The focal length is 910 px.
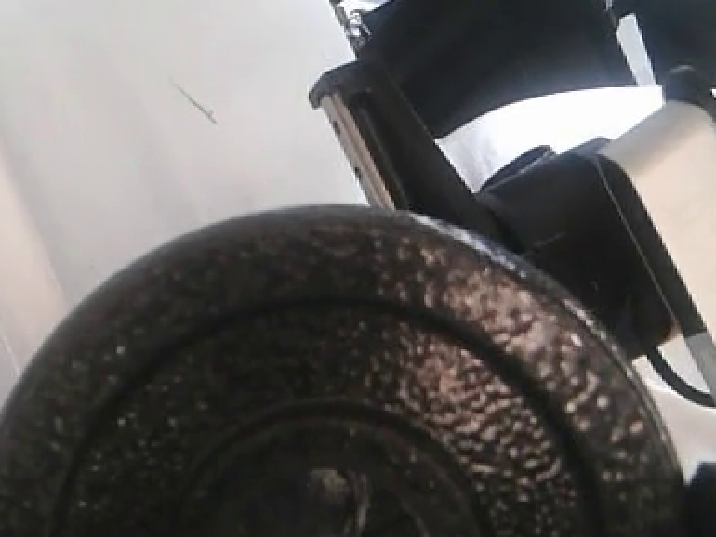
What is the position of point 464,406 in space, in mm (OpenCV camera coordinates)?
(13, 17, 113)

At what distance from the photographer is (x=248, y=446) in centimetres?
11.2

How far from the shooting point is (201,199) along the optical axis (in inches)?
16.17

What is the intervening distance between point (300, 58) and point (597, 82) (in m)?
0.720

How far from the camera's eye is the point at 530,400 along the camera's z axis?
11.3 centimetres

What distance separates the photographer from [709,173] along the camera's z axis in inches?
8.64

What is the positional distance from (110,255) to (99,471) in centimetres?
22.4

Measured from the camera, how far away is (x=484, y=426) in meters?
0.113

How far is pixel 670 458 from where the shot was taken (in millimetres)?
116

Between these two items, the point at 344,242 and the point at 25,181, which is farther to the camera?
the point at 25,181

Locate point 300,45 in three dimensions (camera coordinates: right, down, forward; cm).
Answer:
(-4.2, -16.1, 66.1)

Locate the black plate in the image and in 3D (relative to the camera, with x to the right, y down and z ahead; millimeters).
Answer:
(320,326), at (-5, 7, 113)

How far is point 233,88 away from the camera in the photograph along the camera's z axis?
1.657ft

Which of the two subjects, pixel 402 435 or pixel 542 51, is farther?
pixel 542 51

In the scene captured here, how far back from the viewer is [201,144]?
436 millimetres

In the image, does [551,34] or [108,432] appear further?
[551,34]

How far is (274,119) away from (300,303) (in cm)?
44.3
